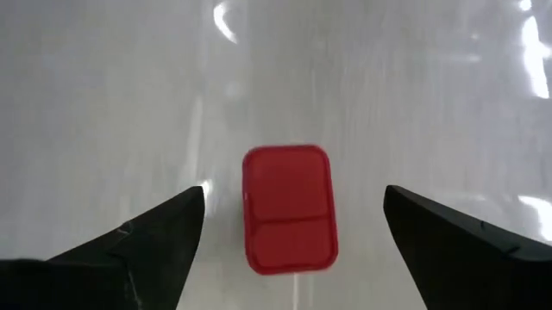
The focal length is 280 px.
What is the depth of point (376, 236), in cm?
22.8
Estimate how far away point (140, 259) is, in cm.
6.2
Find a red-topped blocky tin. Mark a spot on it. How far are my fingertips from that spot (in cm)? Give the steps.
Where the fingertips would meet: pixel (301, 201), depth ≈ 10.9 cm
Red-topped blocky tin: pixel (289, 207), depth ≈ 14.2 cm
Forward = object depth - fingertip depth = 14.2 - 10.9 = 3.3 cm
Right of the fingertips ≈ -0.3 cm
Down from the fingertips ≈ 0.9 cm
Distance = sqrt(forward^2 + right^2 + down^2) = sqrt(3.3^2 + (-0.3)^2 + 0.9^2) = 3.4 cm
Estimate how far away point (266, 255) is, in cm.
13.7
